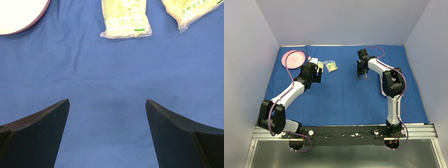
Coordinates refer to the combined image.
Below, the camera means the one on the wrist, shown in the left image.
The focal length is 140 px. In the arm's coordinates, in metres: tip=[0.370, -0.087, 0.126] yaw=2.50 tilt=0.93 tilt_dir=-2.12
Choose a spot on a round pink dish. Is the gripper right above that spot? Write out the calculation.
Round pink dish: pixel (17, 14)
Where the gripper would land: (116, 98)
Offset right in the image ≈ -0.197 m
Offset up in the image ≈ 0.169 m
Image right, in the arm's axes = (cos(yaw), sin(yaw)) = (cos(2.50), sin(2.50)) = (-0.801, 0.598)
Image up, in the arm's axes = (-sin(yaw), cos(yaw)) = (-0.598, -0.801)
Move = offset right × image right + offset up × image up = -0.197 × (-0.801, 0.598) + 0.169 × (-0.598, -0.801) = (0.057, -0.253) m
New position = tip + move = (0.370, -0.087) + (0.057, -0.253) = (0.427, -0.340) m
Length of the move = √(0.057² + (-0.253)²) = 0.259 m
Lined up (within 0.02 m)? 0.259 ≥ 0.02, so no
